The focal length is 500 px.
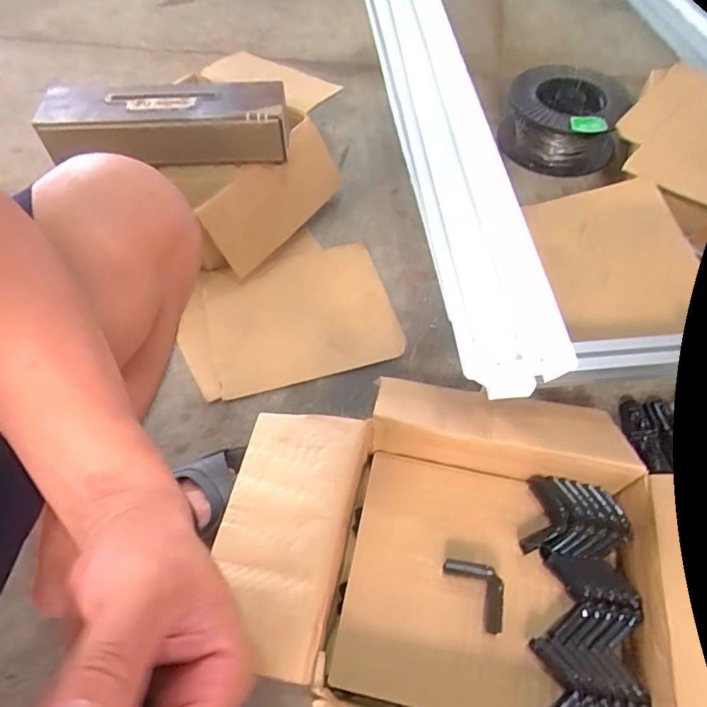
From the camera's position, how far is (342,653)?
53.1 centimetres

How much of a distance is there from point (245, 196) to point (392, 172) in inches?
13.22

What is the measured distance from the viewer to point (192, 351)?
0.790 metres

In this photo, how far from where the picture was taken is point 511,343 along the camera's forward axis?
57.1 centimetres

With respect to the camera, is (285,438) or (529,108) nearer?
(285,438)

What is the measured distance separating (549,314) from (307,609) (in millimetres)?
402

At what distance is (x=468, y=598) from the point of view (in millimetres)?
570

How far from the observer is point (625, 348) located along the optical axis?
637 mm

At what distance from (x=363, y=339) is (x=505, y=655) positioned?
0.457 meters

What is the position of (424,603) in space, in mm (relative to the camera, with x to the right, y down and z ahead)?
(80, 283, 562)

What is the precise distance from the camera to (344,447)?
0.561 metres

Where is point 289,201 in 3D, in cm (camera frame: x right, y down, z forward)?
(-11.5, -27.1, 89.0)

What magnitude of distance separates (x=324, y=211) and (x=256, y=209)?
156mm

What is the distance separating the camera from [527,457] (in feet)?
1.921

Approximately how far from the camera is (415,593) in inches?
22.35

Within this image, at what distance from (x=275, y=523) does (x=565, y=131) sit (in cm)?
100.9

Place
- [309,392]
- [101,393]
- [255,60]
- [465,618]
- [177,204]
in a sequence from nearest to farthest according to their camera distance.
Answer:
[101,393]
[177,204]
[465,618]
[309,392]
[255,60]

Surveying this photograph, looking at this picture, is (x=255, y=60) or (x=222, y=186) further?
(x=255, y=60)

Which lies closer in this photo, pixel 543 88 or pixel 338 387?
pixel 338 387

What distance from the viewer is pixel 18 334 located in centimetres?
26.5

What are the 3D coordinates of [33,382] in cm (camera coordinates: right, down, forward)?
(-16.8, 1.5, 26.0)

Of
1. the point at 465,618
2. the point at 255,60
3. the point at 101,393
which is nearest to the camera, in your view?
the point at 101,393

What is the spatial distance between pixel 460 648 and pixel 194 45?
4.831 feet
